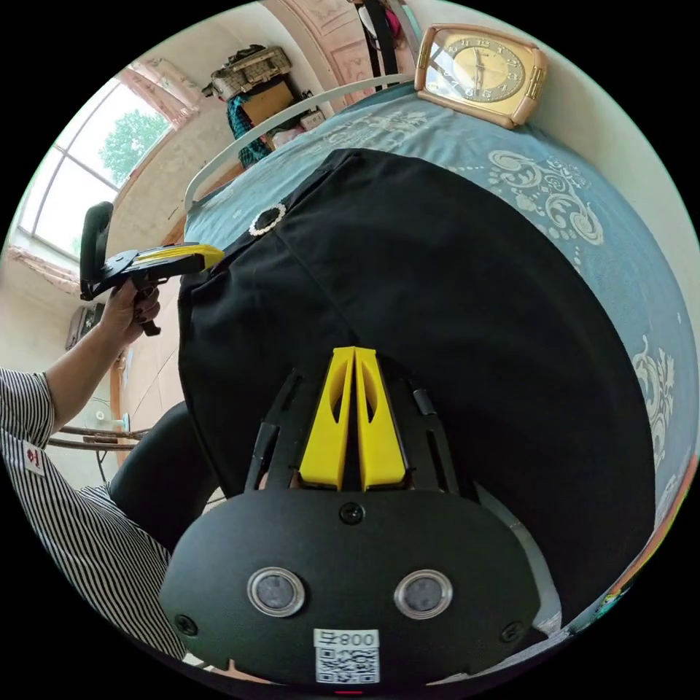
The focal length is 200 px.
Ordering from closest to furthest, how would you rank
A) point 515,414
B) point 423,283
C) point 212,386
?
point 515,414
point 423,283
point 212,386

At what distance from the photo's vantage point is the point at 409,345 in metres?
0.21

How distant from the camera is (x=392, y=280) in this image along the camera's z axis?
22.6cm

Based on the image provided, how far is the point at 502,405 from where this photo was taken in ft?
0.56

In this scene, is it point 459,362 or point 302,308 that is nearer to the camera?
point 459,362

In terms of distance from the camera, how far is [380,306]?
0.23 meters

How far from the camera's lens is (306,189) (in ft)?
0.99

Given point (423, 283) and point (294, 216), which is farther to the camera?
point (294, 216)

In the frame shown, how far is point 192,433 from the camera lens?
11.17 inches

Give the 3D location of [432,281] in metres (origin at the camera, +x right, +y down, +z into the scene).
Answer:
(0.089, -0.085, 0.213)

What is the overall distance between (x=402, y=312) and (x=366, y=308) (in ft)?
0.14

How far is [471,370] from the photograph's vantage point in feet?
0.61

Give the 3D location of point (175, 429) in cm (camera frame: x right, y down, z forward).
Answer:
(-31.6, 12.8, 27.1)

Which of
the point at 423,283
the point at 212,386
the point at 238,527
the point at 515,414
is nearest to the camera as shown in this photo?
the point at 238,527

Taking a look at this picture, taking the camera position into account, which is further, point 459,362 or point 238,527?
point 459,362

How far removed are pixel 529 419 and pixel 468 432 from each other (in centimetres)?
6.9

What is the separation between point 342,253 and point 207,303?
27.2 centimetres

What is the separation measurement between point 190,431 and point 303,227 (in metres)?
0.40

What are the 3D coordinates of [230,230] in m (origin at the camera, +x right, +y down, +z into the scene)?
(-0.288, -0.298, 0.380)

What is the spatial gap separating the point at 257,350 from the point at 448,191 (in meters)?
0.37

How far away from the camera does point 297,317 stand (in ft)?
0.84

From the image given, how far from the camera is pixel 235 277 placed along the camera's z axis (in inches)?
12.38

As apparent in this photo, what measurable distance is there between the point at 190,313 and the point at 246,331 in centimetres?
17.5
